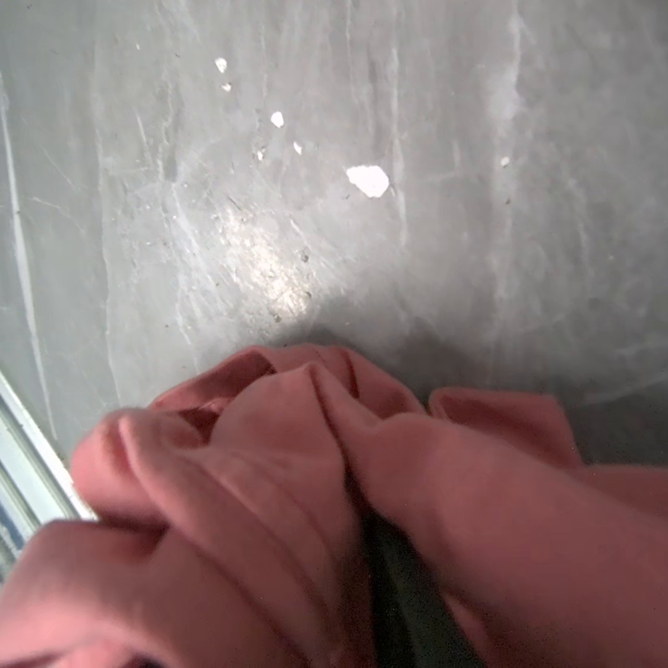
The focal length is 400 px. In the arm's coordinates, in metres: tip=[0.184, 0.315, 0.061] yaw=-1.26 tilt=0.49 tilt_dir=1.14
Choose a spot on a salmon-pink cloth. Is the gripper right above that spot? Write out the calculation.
Salmon-pink cloth: pixel (178, 570)
Spot straight below the gripper: (355, 434)
Error right in the picture ~ -0.008 m
Error up in the picture ~ 0.014 m (measured in the arm's xy plane; from this camera angle, the point appears below the landing spot)
Picture right, in the arm's axes = (cos(yaw), sin(yaw)) = (cos(-1.26), sin(-1.26)) = (0.306, -0.952)
Picture up, in the arm's axes = (-sin(yaw), cos(yaw)) = (0.952, 0.306)
Move = error right * picture right + error up * picture up = -0.008 * (0.306, -0.952) + 0.014 * (0.952, 0.306) = (0.011, 0.012) m
Target = tip + move = (0.184, 0.315) + (0.011, 0.012) = (0.195, 0.327) m
Length of the move = sqrt(0.011**2 + 0.012**2) = 0.016 m
Lined up (within 0.02 m)? 0.016 < 0.02, so yes
